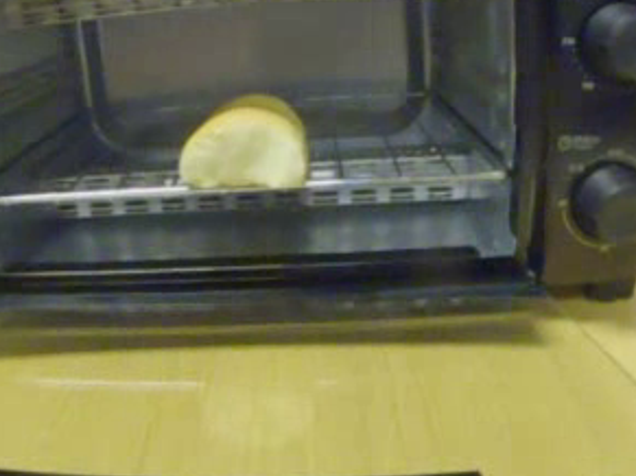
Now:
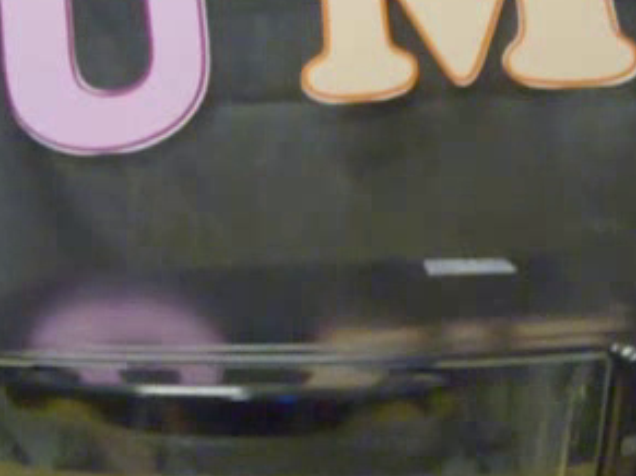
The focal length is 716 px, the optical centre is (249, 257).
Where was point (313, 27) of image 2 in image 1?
out of view
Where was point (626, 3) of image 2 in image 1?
out of view
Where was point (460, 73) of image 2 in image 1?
out of view
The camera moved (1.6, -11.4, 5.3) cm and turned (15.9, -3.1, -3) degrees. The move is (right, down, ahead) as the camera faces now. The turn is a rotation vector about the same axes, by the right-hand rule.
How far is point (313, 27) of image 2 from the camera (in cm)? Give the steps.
In image 1: out of view, so can't triangulate
Depth ≈ 69.3 cm
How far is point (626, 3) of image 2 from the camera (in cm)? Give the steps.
In image 1: out of view, so can't triangulate
Depth ≈ 63.4 cm
